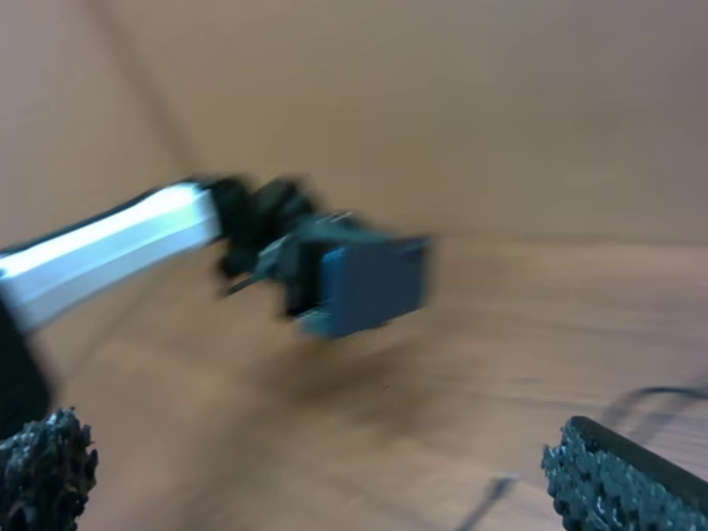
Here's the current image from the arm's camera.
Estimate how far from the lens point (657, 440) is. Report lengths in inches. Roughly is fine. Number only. 19
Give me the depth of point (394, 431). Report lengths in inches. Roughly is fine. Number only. 23
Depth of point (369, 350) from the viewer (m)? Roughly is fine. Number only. 0.71
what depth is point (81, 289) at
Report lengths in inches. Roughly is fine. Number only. 15
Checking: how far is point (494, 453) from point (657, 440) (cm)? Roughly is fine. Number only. 16
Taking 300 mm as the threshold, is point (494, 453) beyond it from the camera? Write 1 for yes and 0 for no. 1
